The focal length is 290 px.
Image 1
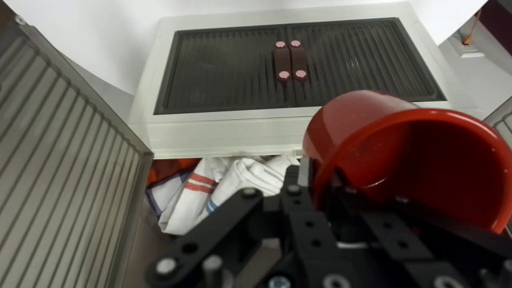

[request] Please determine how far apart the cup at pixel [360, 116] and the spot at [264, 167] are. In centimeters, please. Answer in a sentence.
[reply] The distance from the cup at pixel [360, 116] to the spot at [264, 167] is 21.8 centimeters.
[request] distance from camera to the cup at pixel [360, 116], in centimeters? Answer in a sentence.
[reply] The camera is separated from the cup at pixel [360, 116] by 14.3 centimeters.
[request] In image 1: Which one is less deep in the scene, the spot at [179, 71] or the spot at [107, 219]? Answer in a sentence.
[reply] In the depth comparison of the spot at [179, 71] and the spot at [107, 219], the closer one is the spot at [107, 219].
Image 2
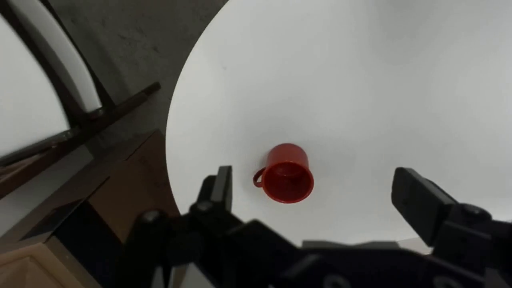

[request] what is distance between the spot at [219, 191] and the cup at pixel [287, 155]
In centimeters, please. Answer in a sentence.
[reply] A string stretched from the spot at [219, 191] to the cup at pixel [287, 155] would measure 40.4 centimeters.
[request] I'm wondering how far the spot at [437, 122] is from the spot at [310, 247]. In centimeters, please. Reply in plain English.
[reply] Straight-line distance, the spot at [310, 247] to the spot at [437, 122]: 52.0 centimeters.
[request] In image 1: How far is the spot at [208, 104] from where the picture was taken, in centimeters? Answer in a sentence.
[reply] Seen from the camera, the spot at [208, 104] lies at a depth of 41.4 centimeters.
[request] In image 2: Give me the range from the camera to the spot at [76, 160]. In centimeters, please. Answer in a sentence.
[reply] The spot at [76, 160] is at a depth of 139.5 centimeters.
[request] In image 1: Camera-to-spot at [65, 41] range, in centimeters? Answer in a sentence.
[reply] Looking through the camera, the spot at [65, 41] is about 58.7 centimeters away.
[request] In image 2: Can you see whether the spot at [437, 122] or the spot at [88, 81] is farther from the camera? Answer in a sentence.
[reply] Of the two, the spot at [437, 122] and the spot at [88, 81], the farther is the spot at [88, 81].
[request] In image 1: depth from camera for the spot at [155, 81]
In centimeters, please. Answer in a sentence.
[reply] Along the camera's viewing axis, the spot at [155, 81] is 45.0 centimeters out.
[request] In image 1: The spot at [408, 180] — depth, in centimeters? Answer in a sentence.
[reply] The spot at [408, 180] has a depth from the camera of 19.8 centimeters.
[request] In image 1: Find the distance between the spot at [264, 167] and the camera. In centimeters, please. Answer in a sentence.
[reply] Looking through the camera, the spot at [264, 167] is about 35.3 centimeters away.
